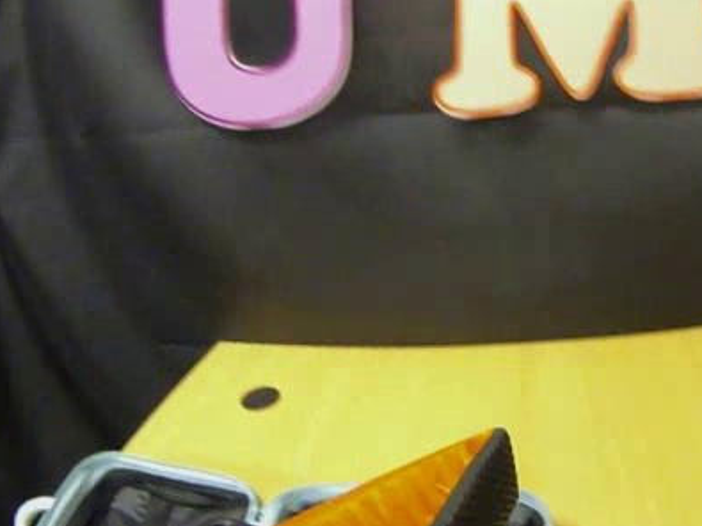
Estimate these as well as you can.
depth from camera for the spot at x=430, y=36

Somewhere near 59.1 cm.

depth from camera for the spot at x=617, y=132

Somewhere near 56.8 cm.

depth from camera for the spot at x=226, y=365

Somewhere near 81.2 cm.

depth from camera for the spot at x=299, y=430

Somewhere near 63.4 cm.

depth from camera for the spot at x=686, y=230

Somewhere near 59.5 cm.

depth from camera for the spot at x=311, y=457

Somewhere near 58.5 cm.

